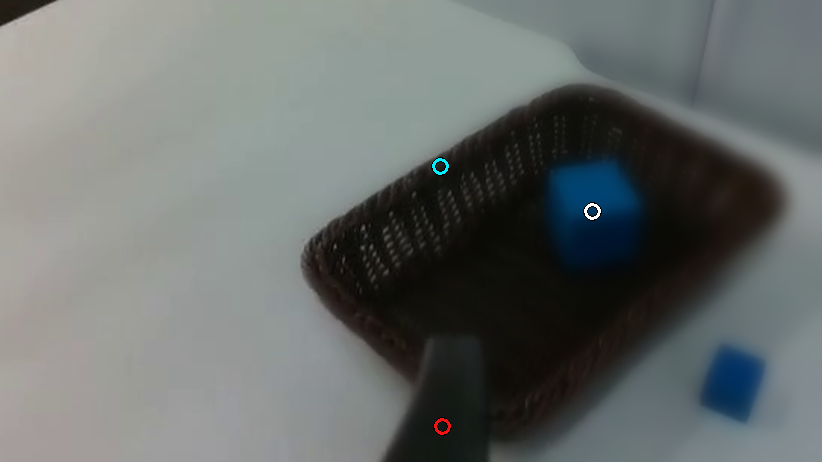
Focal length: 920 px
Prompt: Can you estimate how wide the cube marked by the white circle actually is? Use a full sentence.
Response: Width-wise, the cube marked by the white circle comes in at 2.7 inches.

